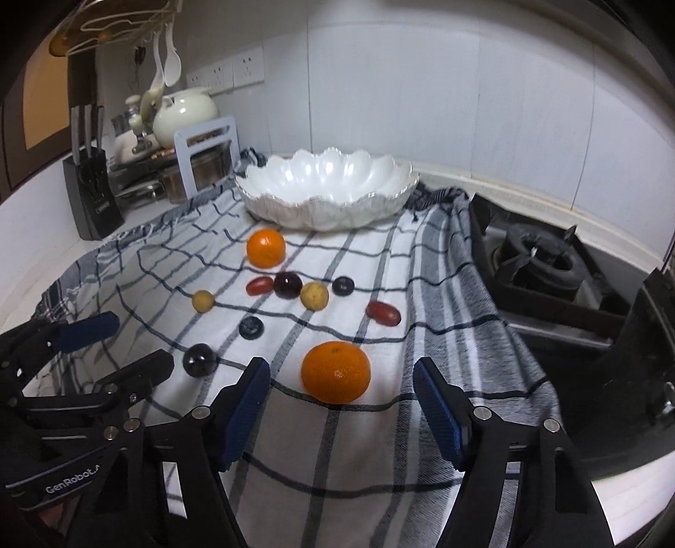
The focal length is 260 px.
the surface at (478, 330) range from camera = 0.189 metres
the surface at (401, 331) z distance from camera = 0.218 metres
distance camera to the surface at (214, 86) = 0.432 metres
